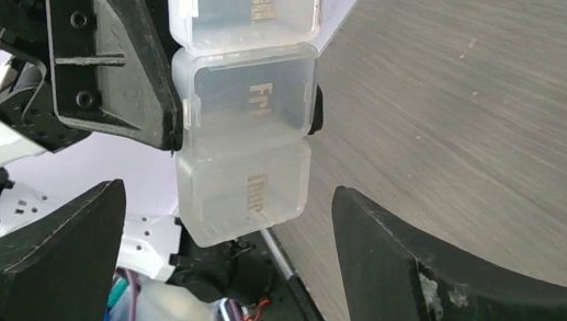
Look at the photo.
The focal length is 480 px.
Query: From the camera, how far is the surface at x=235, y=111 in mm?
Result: 123
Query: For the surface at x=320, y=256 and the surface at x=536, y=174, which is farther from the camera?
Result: surface at x=320, y=256
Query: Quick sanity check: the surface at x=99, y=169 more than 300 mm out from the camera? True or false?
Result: true
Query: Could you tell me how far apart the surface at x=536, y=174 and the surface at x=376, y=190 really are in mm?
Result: 170
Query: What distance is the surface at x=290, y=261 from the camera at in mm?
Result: 613
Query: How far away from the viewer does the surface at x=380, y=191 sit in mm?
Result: 554
